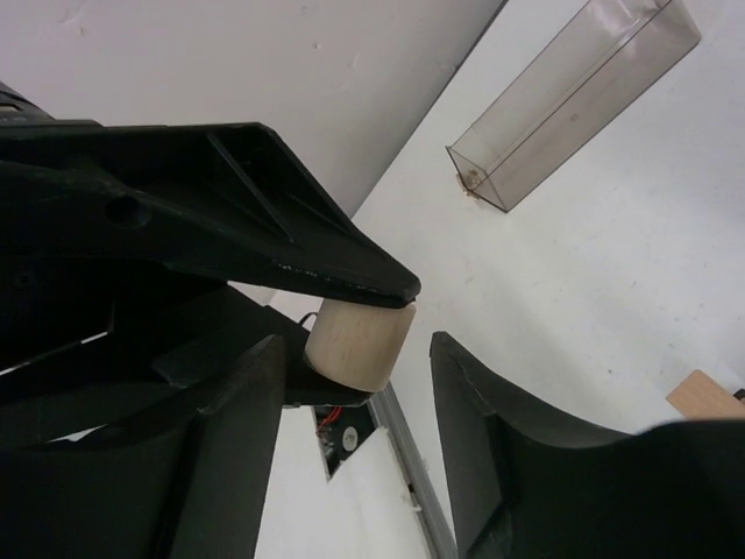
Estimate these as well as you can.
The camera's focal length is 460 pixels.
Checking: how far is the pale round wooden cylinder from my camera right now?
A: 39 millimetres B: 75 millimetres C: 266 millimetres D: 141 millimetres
D: 141 millimetres
